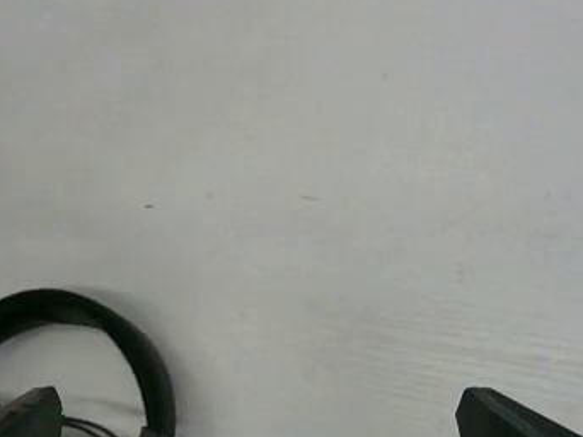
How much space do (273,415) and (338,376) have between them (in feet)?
0.14

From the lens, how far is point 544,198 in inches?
14.17

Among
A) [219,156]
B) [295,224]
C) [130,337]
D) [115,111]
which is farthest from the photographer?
[115,111]

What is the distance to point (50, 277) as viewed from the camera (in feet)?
1.37

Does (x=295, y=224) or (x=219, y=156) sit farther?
(x=219, y=156)

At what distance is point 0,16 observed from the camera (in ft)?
1.67

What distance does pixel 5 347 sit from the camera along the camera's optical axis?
409mm

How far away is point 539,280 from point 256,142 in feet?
0.59

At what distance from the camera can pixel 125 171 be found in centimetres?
43.2

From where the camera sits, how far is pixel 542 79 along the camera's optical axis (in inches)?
15.11

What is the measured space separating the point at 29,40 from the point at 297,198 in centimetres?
24.5

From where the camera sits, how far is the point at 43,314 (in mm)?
388

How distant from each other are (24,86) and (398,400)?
33.6 centimetres

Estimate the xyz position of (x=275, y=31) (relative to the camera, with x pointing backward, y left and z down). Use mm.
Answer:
(-440, 11, -117)

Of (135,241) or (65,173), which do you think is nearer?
(135,241)

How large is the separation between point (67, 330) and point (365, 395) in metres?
0.19

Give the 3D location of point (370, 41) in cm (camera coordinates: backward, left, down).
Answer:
(-42.0, -4.7, -10.5)

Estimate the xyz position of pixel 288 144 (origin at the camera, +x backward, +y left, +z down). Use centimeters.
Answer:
(-40.9, 0.2, -4.3)

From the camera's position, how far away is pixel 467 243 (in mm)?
361

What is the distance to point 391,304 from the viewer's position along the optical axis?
0.36m

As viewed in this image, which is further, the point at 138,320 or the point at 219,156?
the point at 219,156

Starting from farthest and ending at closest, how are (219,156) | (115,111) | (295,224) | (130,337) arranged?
(115,111) → (219,156) → (295,224) → (130,337)

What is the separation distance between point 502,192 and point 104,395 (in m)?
0.25
